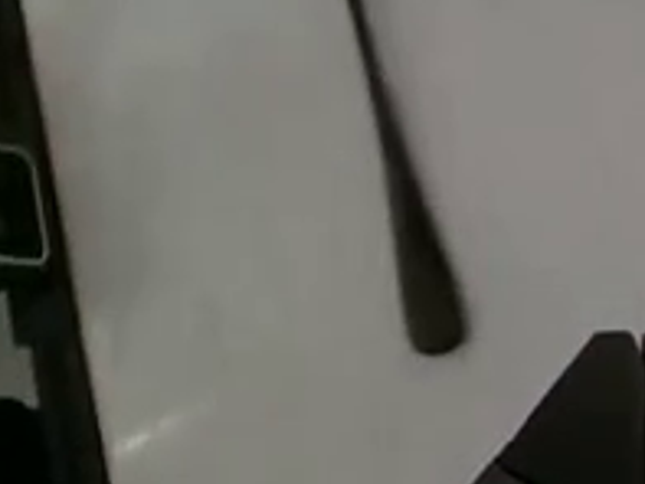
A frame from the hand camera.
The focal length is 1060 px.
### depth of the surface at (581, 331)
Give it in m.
0.294 meters

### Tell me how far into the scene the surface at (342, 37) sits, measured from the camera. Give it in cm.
34.8 centimeters

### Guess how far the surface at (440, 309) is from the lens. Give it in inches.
12.4 inches

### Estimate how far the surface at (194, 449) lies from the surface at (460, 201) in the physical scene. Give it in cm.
11.7 centimeters

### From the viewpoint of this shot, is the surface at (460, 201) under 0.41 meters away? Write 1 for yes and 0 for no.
1

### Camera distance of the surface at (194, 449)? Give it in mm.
352 millimeters

